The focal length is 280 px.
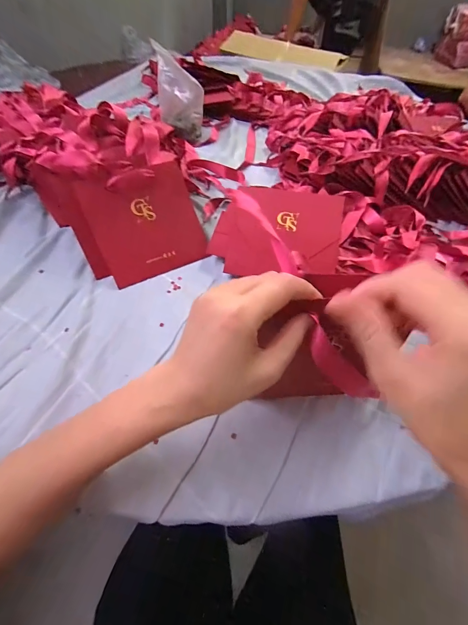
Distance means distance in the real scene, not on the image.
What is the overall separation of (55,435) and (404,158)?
598 millimetres

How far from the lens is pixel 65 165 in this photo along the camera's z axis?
34.4 centimetres

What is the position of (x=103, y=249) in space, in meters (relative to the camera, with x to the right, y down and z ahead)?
(-0.171, -0.083, 0.372)

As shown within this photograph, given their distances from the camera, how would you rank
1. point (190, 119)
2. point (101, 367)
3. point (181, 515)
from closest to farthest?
1. point (181, 515)
2. point (101, 367)
3. point (190, 119)

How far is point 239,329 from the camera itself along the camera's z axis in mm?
164

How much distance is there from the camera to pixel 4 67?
0.752 m

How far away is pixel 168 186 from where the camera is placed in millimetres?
395

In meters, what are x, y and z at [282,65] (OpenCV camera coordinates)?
(0.179, -0.921, 1.058)

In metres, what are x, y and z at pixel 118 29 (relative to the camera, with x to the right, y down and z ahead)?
(-0.484, -1.187, 1.192)

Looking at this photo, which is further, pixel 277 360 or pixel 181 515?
pixel 181 515

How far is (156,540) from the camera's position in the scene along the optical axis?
1.484 feet

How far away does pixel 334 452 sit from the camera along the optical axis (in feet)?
0.884

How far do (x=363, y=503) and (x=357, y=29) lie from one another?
2.818m

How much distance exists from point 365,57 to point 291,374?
270.6 cm

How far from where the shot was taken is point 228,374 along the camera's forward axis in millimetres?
172

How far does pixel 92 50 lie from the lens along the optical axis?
1.152m

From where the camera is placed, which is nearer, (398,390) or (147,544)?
(398,390)

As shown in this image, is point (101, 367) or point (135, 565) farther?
point (135, 565)

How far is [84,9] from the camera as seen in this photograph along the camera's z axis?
106.6cm

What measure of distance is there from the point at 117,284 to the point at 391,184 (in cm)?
46.7

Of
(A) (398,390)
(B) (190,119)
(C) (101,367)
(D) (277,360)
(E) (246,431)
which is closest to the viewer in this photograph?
(A) (398,390)

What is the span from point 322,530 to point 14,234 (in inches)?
26.73

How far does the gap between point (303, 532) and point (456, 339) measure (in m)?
0.502
